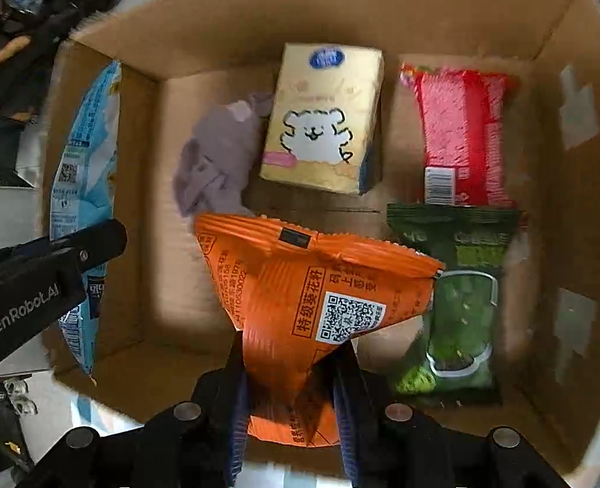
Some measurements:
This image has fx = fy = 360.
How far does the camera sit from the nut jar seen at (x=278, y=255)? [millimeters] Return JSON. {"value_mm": null}
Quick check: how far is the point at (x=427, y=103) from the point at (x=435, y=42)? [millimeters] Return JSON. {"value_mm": 48}
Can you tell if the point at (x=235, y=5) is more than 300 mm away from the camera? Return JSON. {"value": false}
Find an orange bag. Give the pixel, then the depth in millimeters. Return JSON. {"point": [312, 297], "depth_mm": 100}
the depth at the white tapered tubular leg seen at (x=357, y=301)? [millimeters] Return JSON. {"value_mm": null}
